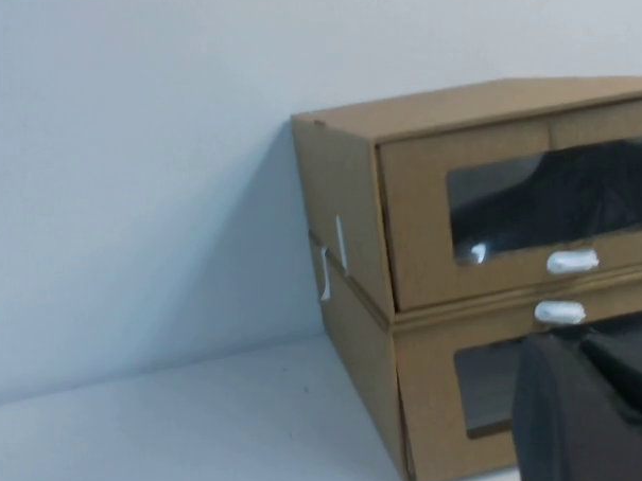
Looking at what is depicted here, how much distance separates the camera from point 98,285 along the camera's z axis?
0.745 m

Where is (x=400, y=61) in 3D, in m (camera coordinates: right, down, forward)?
(0.093, -0.210, 0.759)

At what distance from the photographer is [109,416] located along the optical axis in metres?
0.690

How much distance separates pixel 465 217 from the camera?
1.522ft

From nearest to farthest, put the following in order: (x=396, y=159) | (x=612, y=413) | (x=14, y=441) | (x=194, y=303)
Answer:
(x=612, y=413)
(x=396, y=159)
(x=14, y=441)
(x=194, y=303)

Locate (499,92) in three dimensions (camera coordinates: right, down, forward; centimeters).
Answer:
(16.8, -14.0, 61.2)

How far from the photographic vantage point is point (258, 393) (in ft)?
2.274

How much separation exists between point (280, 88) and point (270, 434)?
0.379 meters

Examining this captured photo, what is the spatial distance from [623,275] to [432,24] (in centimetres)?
39.7

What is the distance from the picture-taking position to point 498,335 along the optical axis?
48.5 centimetres

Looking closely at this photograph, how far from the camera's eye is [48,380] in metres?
0.760

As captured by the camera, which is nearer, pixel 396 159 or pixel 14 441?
pixel 396 159

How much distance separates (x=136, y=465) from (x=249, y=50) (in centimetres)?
44.6

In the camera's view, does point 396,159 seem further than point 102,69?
No

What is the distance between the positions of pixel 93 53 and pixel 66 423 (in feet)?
1.294

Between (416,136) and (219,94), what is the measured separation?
34.7 centimetres

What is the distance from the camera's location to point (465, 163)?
451 mm

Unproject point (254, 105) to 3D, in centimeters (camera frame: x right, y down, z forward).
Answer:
(-7.6, -15.4, 73.2)

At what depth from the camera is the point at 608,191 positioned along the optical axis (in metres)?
0.483

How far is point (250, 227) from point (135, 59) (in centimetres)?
22.4

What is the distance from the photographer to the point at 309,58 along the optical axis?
733 millimetres

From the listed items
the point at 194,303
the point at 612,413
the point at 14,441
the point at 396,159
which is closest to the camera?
the point at 612,413

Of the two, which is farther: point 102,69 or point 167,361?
point 167,361
